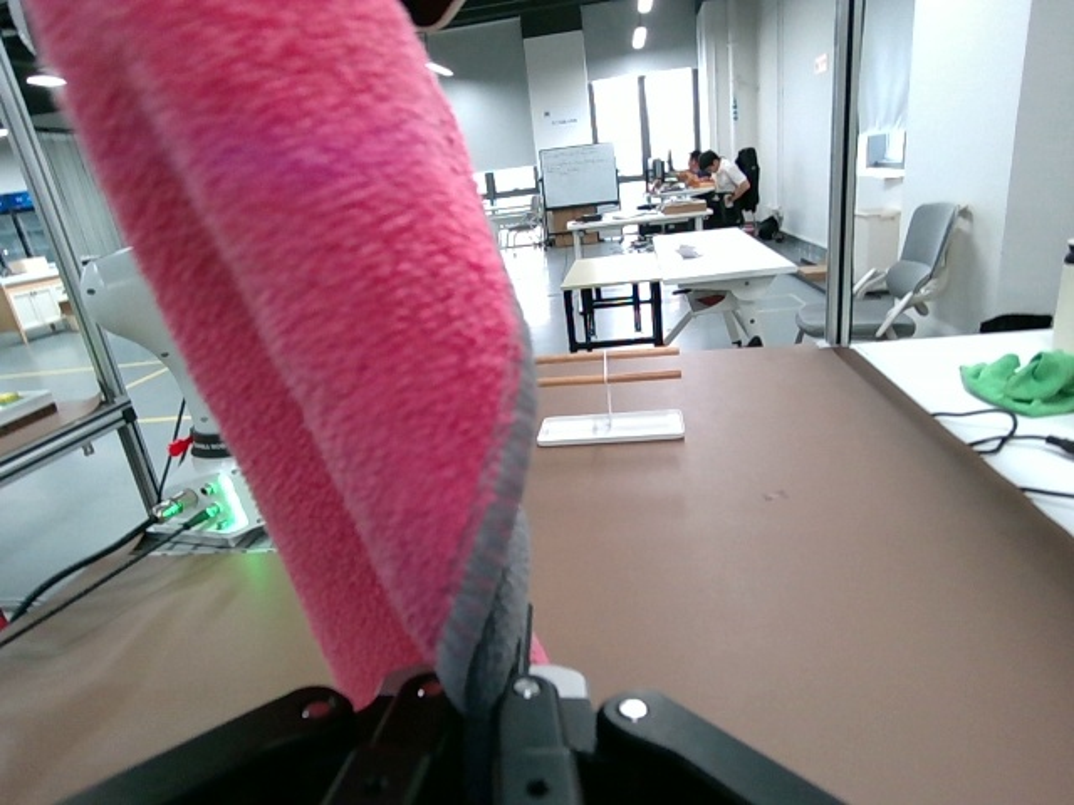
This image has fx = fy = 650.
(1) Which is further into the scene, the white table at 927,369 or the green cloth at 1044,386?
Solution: the white table
